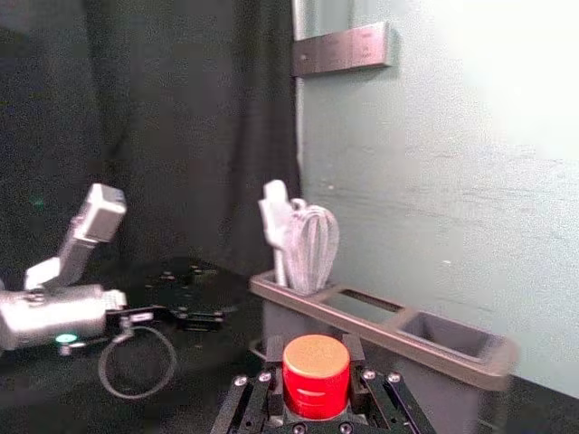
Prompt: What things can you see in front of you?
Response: I can see a red-orange object at my gripper, a divided container holding a white bundled cable, another robot arm, a dark curtain, a pale wall and a metallic strip on the wall.

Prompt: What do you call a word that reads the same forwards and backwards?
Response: A word that reads the same in both directions is called a palindrome.

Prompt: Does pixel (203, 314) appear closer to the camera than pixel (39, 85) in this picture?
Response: yes

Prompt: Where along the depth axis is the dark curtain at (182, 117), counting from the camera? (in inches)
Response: 33.1 inches, roughly.

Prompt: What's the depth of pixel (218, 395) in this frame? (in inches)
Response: 17.0 inches.

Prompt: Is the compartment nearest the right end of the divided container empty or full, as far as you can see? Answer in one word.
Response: Empty

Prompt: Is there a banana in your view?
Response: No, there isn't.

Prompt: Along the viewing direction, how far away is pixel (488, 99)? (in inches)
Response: I'd estimate 27.4 inches.

